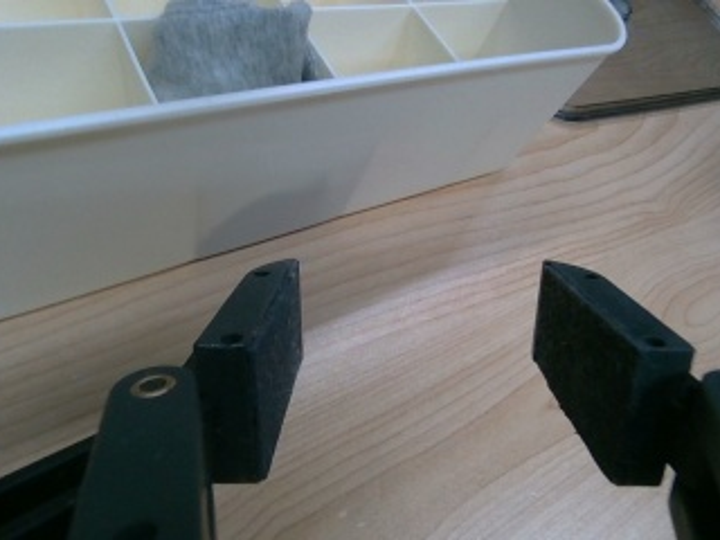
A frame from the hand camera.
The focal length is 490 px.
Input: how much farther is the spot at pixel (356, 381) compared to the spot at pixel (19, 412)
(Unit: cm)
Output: 3.1 cm
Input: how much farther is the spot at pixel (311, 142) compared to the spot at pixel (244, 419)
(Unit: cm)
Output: 6.5 cm
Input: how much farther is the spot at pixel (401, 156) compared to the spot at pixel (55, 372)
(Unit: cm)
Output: 3.0 cm
